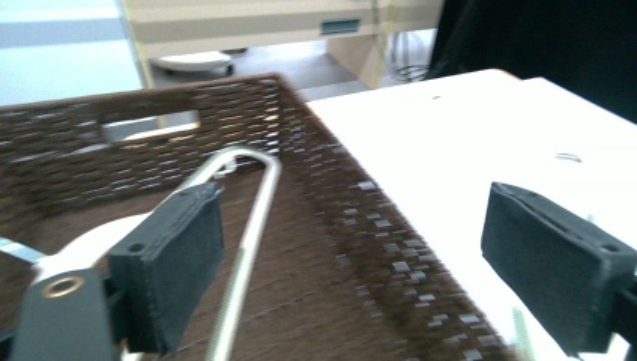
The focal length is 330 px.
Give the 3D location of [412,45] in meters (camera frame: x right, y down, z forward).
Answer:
(0.558, -0.804, 1.939)

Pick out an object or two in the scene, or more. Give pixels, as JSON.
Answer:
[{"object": "basket hanger", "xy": [256, 218]}]

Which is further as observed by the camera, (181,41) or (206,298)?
(181,41)

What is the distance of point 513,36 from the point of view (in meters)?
1.24

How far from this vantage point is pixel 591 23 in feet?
3.15

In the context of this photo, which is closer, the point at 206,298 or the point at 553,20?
the point at 206,298

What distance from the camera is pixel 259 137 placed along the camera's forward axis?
38.1 centimetres

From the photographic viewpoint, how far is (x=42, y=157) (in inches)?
11.32

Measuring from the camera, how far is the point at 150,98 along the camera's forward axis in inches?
11.83

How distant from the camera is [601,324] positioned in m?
0.06

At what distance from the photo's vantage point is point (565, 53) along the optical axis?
1.04m

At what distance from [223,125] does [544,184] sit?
41.4 centimetres

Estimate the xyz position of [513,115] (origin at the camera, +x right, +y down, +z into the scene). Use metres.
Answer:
(0.335, -0.113, 0.558)

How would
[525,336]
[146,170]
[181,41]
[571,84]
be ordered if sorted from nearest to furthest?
1. [525,336]
2. [146,170]
3. [571,84]
4. [181,41]

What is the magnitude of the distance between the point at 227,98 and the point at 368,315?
9.72 inches

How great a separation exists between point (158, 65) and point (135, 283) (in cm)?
200.6

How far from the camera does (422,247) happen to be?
0.19 m

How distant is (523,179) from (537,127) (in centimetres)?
16.3
